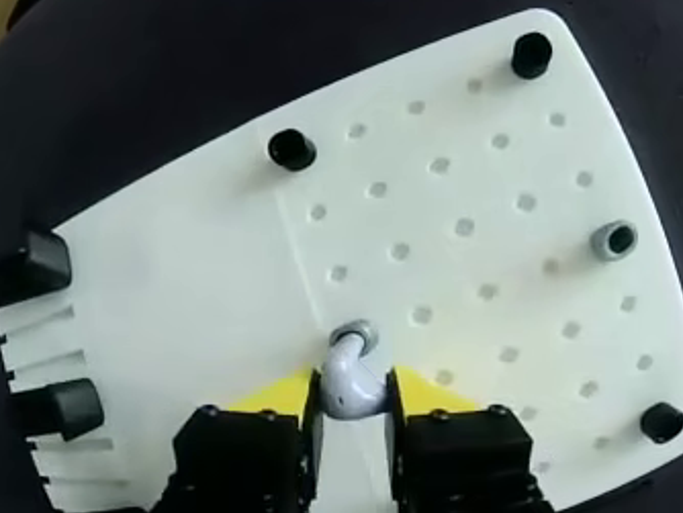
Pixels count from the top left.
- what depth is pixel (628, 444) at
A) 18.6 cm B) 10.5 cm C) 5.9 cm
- B) 10.5 cm
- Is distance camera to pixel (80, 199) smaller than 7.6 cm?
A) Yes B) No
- B) No
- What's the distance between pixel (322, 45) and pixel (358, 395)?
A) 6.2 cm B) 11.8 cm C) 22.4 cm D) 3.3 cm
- B) 11.8 cm
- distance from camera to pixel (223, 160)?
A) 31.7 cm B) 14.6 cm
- B) 14.6 cm
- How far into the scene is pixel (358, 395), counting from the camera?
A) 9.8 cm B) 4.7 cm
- A) 9.8 cm
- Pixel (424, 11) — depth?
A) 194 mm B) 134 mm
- B) 134 mm
